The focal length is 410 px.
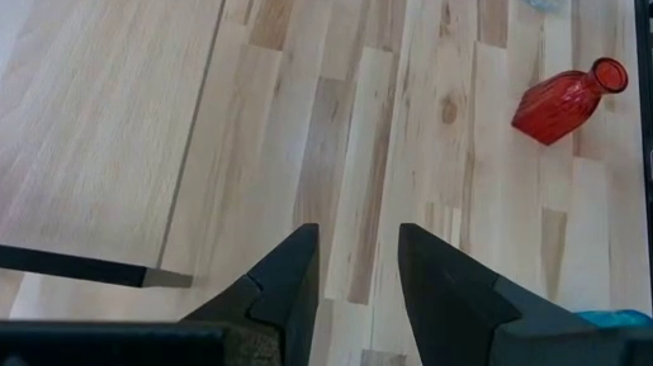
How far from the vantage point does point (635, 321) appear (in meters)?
0.35

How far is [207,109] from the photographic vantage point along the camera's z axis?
422mm

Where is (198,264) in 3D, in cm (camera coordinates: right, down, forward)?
(-12.0, 7.6, 38.7)

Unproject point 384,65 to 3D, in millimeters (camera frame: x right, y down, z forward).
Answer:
(67, -135, 466)

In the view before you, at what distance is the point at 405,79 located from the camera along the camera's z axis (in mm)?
466

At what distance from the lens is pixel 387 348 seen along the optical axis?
397 millimetres

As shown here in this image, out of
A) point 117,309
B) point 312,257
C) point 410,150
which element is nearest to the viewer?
point 312,257

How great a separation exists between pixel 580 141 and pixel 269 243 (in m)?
0.38

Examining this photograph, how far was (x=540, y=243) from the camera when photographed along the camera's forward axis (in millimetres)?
446

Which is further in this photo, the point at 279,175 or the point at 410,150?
the point at 410,150

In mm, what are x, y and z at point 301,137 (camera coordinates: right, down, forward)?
(-27, -48, 431)

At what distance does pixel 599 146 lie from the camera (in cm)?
48.6

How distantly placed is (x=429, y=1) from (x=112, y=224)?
43.5 centimetres

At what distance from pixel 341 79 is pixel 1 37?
11.76 inches

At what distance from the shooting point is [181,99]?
0.882 feet

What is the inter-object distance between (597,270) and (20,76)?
553 mm

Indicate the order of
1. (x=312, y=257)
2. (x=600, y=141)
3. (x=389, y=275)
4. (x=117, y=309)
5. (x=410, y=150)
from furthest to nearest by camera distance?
(x=600, y=141)
(x=410, y=150)
(x=389, y=275)
(x=117, y=309)
(x=312, y=257)

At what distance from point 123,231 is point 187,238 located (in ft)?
0.49

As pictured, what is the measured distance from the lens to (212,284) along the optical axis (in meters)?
0.39

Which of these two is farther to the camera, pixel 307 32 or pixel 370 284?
pixel 307 32

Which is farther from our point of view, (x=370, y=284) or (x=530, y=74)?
(x=530, y=74)

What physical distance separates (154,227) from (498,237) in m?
0.35

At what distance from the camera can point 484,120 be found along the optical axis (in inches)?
18.52
